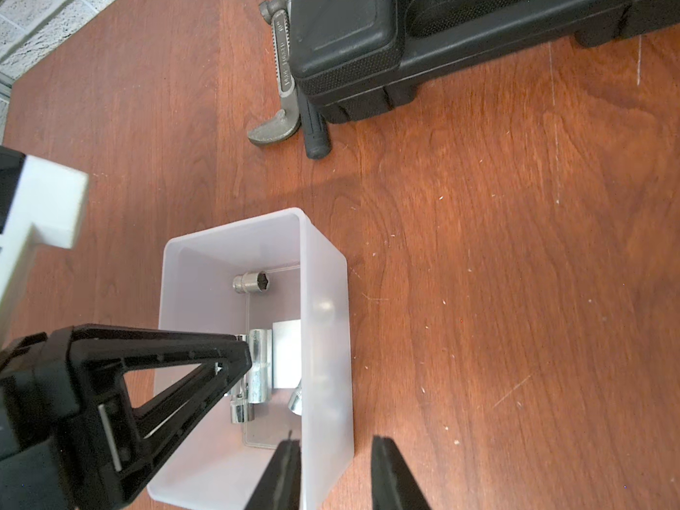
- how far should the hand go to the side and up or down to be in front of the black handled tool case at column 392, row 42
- Right by 2.8 cm and up by 11.4 cm.
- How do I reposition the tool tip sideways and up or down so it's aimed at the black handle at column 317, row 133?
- Left by 1.9 cm and up by 6.5 cm.
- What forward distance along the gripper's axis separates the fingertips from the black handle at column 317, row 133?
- Around 21.0 cm.
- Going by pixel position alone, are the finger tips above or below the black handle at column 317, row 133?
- Below.
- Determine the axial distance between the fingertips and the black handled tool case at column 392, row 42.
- Around 15.6 cm.
